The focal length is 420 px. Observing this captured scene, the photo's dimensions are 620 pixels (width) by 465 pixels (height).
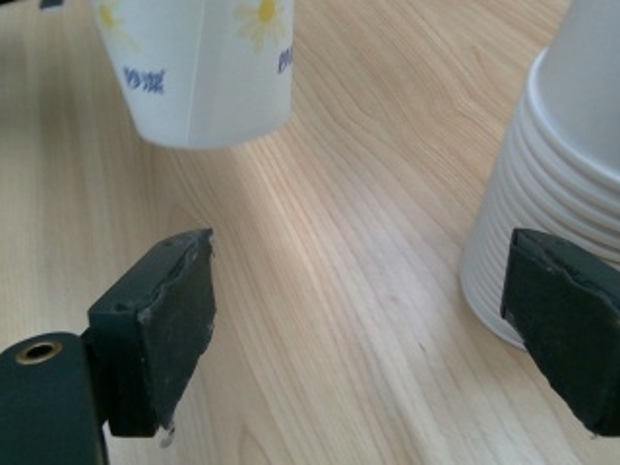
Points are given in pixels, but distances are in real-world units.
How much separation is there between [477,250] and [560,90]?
8.0 centimetres

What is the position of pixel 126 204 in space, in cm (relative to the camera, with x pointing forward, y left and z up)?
(24.3, 10.4, 1.6)

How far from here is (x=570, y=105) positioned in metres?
0.10

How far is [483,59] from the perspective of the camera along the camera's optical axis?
0.28 m

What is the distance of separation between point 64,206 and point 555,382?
25.8 centimetres

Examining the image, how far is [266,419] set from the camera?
16.9 cm

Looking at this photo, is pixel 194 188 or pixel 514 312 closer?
pixel 514 312

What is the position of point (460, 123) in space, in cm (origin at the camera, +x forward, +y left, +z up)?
(25.0, -9.0, 6.6)

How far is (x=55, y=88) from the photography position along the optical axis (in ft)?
1.04

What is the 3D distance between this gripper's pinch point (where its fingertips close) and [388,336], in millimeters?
83

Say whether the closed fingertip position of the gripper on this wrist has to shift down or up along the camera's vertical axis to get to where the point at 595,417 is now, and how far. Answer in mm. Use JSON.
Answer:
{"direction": "down", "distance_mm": 25}

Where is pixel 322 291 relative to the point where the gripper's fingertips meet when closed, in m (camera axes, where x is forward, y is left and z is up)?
(0.086, 0.007, -0.021)

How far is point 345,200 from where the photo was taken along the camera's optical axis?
8.92 inches

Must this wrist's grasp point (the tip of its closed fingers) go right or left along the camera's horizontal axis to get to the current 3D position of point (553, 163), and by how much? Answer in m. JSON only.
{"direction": "right", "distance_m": 0.050}

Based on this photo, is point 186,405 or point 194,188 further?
point 194,188

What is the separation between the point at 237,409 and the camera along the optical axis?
173 millimetres

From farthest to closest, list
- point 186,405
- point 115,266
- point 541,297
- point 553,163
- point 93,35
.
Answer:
point 93,35, point 115,266, point 186,405, point 553,163, point 541,297

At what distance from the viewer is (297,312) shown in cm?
19.3

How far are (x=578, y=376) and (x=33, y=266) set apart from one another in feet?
0.81

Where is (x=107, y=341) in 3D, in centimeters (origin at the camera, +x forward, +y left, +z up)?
(6.7, 3.2, -1.7)

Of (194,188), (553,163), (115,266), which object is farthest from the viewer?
(194,188)

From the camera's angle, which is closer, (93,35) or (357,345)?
(357,345)

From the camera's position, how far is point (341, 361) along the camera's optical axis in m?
0.18

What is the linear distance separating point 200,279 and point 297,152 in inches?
6.77

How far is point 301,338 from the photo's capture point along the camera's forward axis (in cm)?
18.6

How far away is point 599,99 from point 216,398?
166 millimetres
